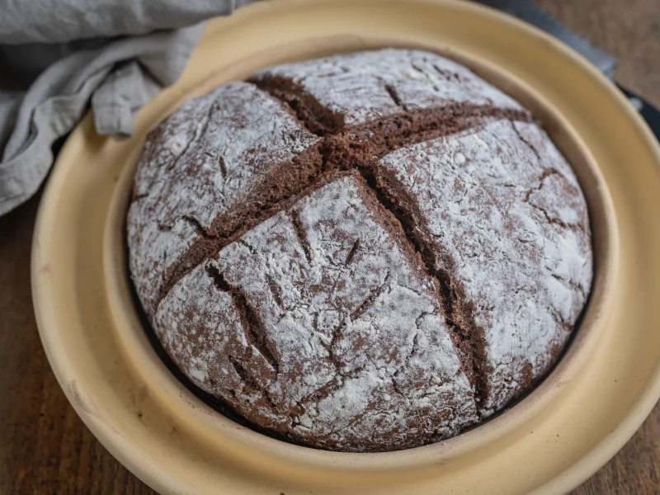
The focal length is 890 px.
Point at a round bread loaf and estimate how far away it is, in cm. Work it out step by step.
Location: (358, 247)
Edges: (127, 224), (589, 271)
Span in pixels = √((589 − 127)² + (271 − 224)²) = 464 px
True span ≈ 21.5 cm
Distance = focal length × true span ÷ span in pixels = 890 × 21.5 ÷ 464 = 41.2 cm
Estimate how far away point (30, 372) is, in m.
0.46
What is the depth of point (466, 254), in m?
0.40
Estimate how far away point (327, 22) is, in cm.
52.8
